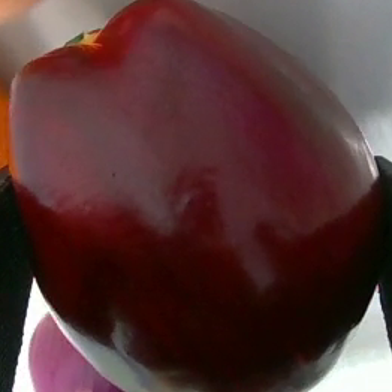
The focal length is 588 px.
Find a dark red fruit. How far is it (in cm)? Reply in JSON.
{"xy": [193, 201], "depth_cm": 9.6}
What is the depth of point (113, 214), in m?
0.097
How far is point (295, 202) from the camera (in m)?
0.100
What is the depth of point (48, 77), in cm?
10.7
